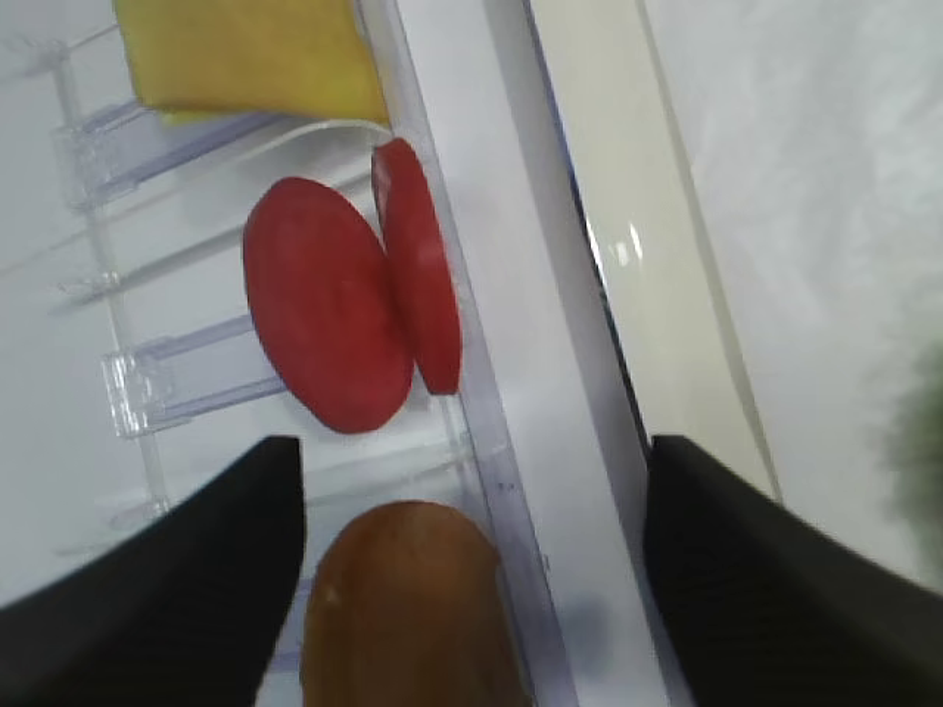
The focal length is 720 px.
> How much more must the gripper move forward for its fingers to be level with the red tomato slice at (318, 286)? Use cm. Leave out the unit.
11.1
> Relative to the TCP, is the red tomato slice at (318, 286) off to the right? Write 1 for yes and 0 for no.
0
